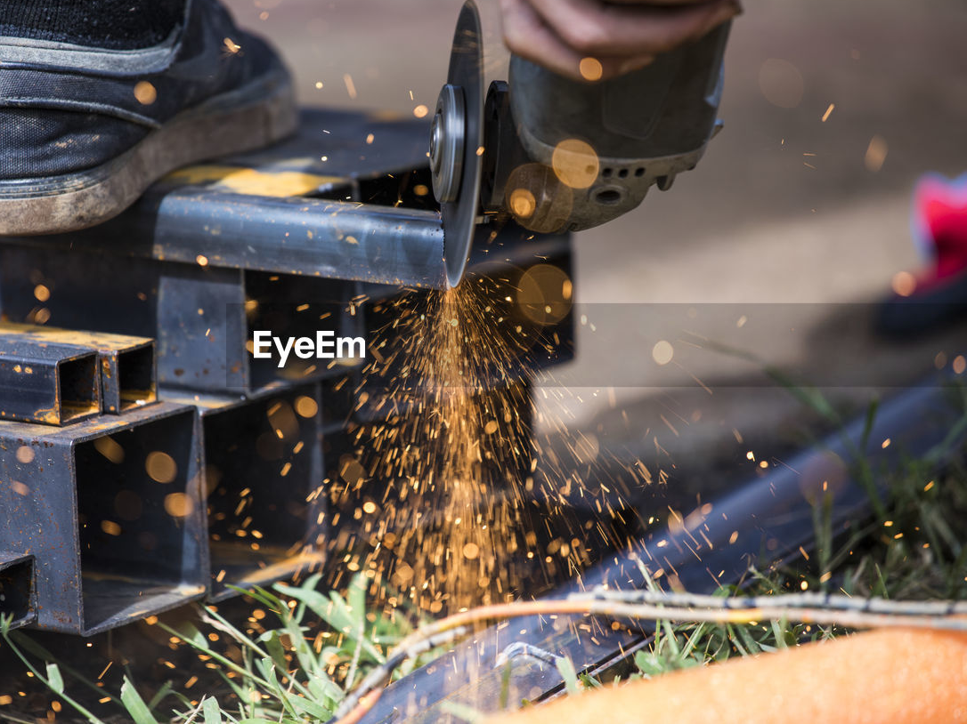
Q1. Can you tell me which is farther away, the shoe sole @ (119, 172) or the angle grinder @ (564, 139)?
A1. shoe sole

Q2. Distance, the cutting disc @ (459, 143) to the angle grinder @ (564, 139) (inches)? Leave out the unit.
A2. 2.4

